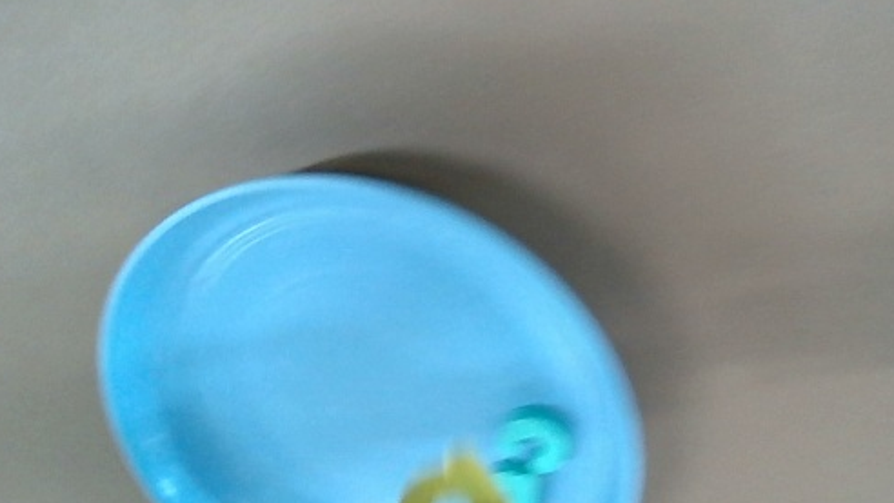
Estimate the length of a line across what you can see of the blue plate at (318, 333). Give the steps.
Actual size ≈ 18.7 cm
Opposite edges: (103, 390), (620, 367)
Size in pixels = √((620 - 103)² + (390 - 367)²) = 518 px
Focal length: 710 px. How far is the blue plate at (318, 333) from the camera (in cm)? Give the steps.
Depth = focal length · actual size / size in pixels = 710 · 18.7 / 518 = 25.6 cm
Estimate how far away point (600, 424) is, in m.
0.242
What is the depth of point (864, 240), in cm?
20.8
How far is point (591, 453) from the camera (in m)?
0.248
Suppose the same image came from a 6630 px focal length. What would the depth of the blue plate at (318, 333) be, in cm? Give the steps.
Depth = focal length · actual size / size in pixels = 6630 · 18.7 / 518 = 239.3 cm
